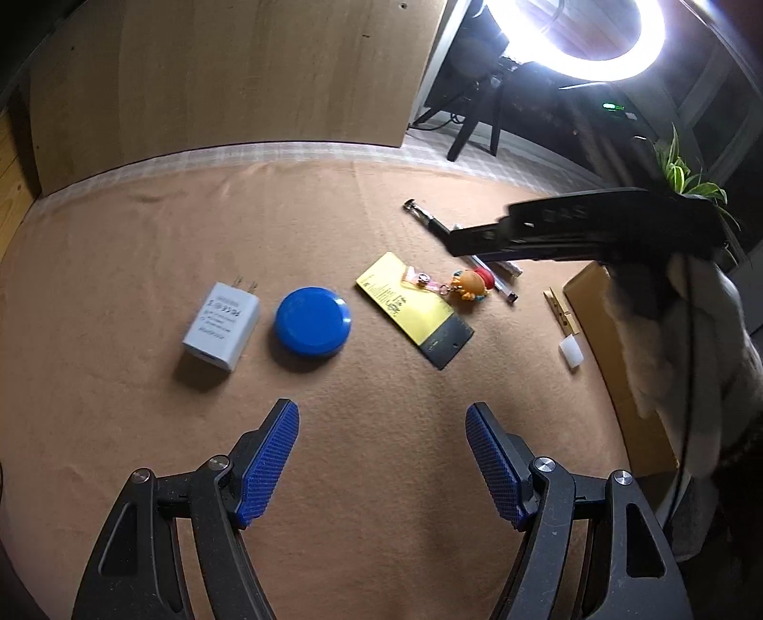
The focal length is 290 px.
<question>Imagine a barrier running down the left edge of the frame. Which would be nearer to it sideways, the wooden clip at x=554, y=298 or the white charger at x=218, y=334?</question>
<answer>the white charger</answer>
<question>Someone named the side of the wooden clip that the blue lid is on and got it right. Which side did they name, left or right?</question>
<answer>left</answer>
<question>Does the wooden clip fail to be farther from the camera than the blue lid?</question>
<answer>no</answer>
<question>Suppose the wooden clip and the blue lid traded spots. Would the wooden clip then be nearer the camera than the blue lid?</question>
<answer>yes</answer>
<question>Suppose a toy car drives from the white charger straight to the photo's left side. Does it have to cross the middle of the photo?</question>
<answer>no</answer>
